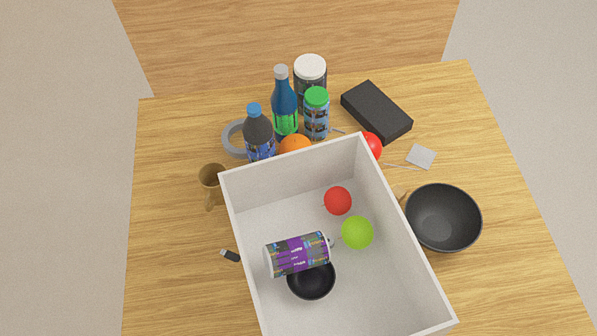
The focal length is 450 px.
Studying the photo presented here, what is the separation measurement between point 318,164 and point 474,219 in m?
0.347

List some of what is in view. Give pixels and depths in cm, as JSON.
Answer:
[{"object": "can", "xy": [296, 254], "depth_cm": 84.8}, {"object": "USB stick", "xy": [230, 255], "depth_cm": 95.3}, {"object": "cube", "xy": [399, 193], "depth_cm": 99.6}, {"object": "mug", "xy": [211, 180], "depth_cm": 104.6}]

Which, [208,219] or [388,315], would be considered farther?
[208,219]

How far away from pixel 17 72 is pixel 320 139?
199.0 cm

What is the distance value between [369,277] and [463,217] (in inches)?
9.64

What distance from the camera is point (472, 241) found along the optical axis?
2.979ft

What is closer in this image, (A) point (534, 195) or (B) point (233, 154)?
(B) point (233, 154)

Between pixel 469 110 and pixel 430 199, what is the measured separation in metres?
0.307

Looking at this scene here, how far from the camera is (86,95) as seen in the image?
2.229 m

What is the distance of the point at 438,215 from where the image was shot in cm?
99.2

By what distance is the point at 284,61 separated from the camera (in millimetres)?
1374

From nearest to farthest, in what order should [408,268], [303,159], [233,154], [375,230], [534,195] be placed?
[408,268] → [303,159] → [375,230] → [233,154] → [534,195]

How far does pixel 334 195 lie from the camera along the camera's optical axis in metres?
0.956

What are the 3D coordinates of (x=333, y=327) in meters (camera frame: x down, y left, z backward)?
(0.308, -0.068, -0.872)

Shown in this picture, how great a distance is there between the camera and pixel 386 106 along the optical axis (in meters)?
1.119

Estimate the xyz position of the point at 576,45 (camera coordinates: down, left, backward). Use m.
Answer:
(-0.631, -1.424, -2.308)

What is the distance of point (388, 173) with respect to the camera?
1058mm

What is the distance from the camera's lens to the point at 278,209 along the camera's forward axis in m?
1.013
